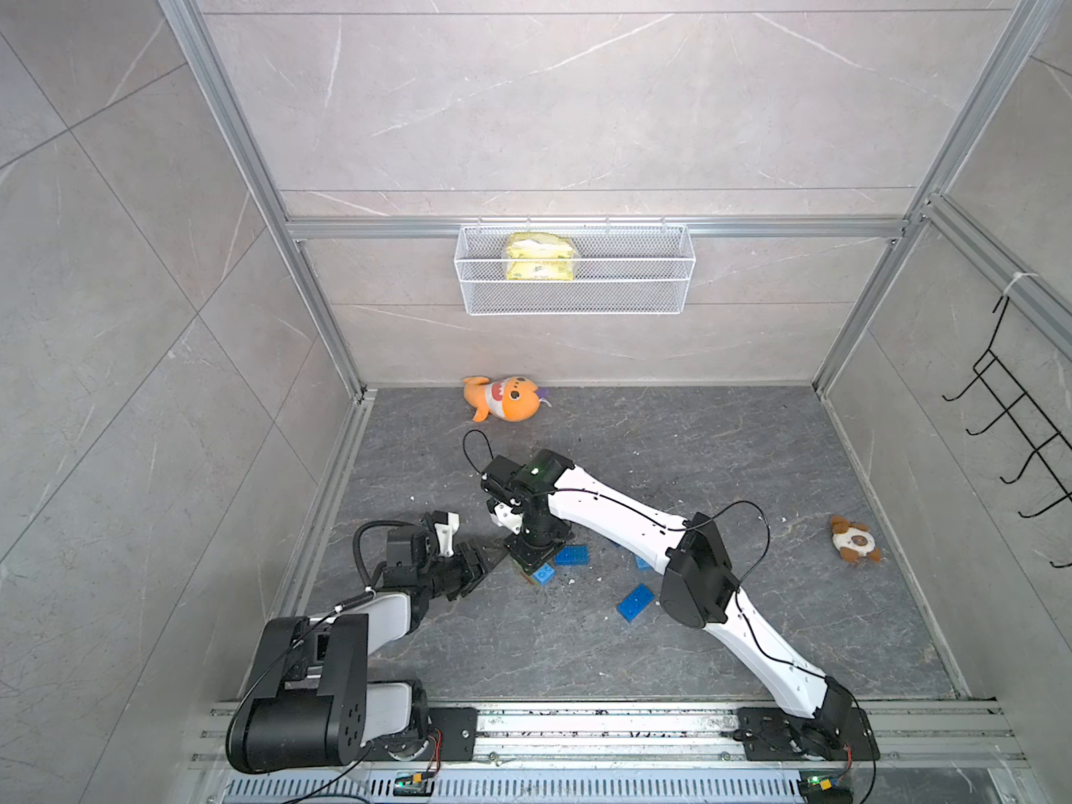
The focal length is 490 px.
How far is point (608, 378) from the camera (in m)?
1.269
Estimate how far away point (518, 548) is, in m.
0.790
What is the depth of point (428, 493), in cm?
103.6
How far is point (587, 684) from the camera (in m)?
0.803
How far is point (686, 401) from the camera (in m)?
1.201
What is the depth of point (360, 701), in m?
0.462
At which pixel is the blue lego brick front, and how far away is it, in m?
(636, 601), 0.868 m
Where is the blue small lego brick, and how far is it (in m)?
(572, 555), 0.928 m
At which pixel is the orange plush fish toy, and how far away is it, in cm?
(515, 399), 108.4 cm
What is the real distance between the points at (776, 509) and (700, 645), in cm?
33.7
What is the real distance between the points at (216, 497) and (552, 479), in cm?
55.8
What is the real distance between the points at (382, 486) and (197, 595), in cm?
37.2
